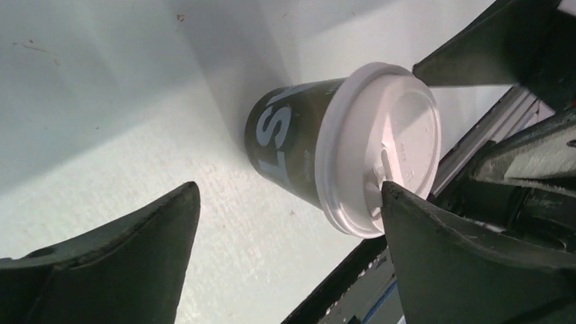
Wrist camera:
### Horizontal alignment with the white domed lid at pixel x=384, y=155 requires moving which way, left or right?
right

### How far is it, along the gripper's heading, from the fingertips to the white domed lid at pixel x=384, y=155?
0.011 meters

